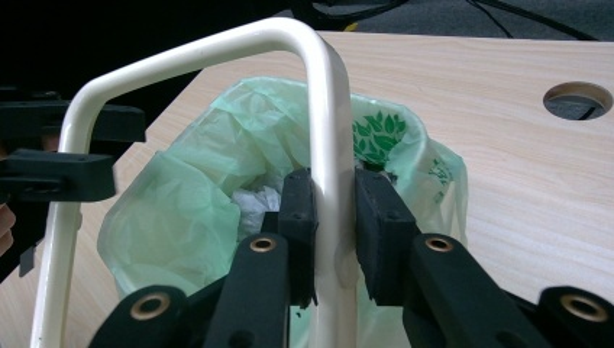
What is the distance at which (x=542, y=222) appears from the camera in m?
0.244

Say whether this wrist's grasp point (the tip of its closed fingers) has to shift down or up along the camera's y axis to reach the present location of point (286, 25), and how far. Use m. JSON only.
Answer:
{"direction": "up", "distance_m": 0.062}

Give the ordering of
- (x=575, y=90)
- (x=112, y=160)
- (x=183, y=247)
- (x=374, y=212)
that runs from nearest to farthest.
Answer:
1. (x=374, y=212)
2. (x=112, y=160)
3. (x=183, y=247)
4. (x=575, y=90)

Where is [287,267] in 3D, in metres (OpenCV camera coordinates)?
(-0.004, 0.019, 0.065)

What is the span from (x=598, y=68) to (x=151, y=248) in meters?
0.422

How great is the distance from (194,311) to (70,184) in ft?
0.376

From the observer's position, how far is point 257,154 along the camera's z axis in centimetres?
23.9

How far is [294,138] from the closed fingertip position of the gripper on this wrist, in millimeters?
128

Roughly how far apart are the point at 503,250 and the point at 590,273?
52 mm

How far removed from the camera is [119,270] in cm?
18.4

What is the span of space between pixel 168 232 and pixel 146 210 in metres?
0.020

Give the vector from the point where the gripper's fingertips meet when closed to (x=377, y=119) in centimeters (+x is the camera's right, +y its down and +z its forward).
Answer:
(3.3, -4.1, 7.2)

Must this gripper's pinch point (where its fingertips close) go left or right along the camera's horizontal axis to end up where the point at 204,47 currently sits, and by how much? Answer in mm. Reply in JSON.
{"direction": "left", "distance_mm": 53}

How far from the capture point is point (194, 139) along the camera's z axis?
0.223 meters

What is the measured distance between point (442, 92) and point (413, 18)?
134.4cm

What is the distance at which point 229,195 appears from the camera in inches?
9.31

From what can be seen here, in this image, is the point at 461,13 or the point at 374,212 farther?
the point at 461,13

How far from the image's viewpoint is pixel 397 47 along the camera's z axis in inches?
16.68

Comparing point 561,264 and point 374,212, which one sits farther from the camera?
point 561,264

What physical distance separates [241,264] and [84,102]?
0.540ft

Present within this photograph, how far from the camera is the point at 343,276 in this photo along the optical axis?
94 mm

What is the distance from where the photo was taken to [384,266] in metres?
0.076

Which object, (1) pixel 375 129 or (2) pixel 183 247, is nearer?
(1) pixel 375 129

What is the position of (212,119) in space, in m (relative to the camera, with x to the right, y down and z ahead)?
(-0.068, -0.040, 0.228)

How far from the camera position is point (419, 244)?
0.235 feet

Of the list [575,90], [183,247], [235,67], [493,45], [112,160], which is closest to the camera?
[112,160]

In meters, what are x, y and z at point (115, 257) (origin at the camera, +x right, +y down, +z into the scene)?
(-0.116, 0.050, 0.190)
